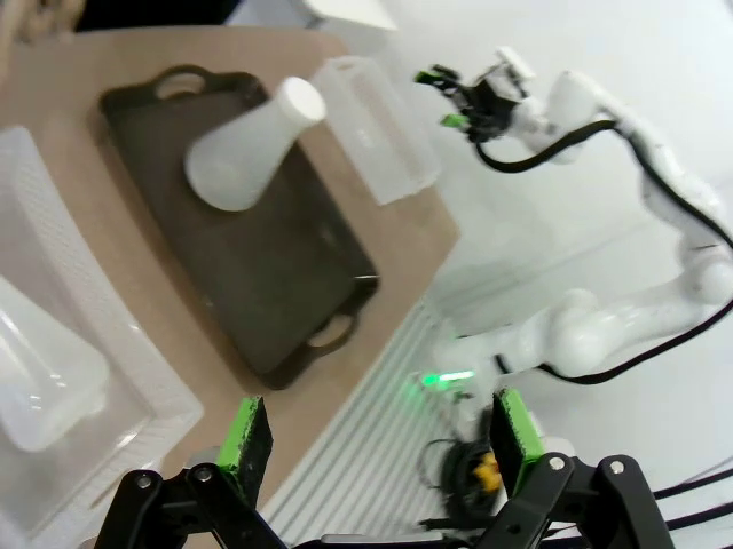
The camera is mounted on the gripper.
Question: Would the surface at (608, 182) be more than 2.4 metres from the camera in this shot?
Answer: no

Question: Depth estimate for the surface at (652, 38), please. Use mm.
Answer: around 1089 millimetres

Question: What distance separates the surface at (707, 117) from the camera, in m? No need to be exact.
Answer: around 1.14 metres

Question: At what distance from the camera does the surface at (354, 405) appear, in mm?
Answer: around 767 millimetres

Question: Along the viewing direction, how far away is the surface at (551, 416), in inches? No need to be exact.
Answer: around 74 inches

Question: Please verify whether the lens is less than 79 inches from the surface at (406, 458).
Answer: yes

